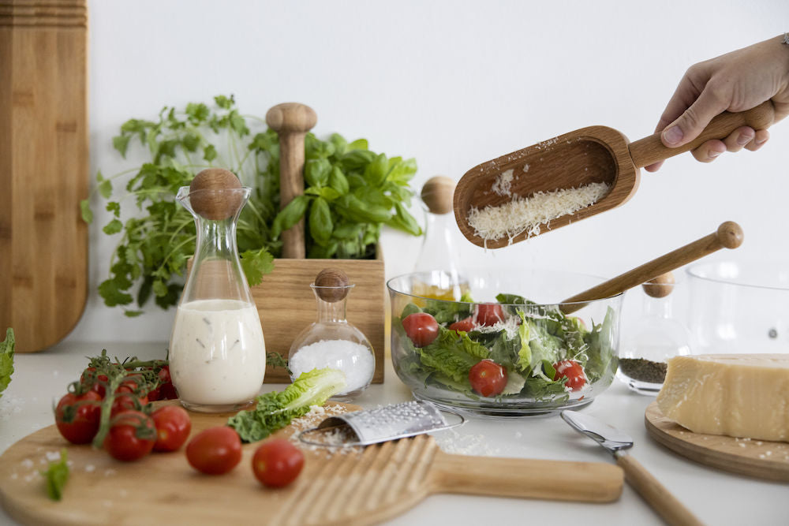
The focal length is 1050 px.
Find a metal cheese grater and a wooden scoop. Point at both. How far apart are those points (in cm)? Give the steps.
Metal cheese grater: at (379, 425), depth ≈ 94.6 cm
Wooden scoop: at (580, 169), depth ≈ 110.6 cm
Difference in the image plane ≈ 32.0 cm
Depth difference = 110.6 - 94.6 = 16.0 cm
Straight-line distance = √(difference in the image plane² + depth difference²) = √(32.0² + 16.0²) = 35.8 cm
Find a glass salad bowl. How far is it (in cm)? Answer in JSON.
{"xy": [503, 339], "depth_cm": 102.4}
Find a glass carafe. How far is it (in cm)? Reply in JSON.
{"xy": [217, 307], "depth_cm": 103.3}
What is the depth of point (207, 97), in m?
1.35
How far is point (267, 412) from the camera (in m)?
0.98
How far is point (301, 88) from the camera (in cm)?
135.0
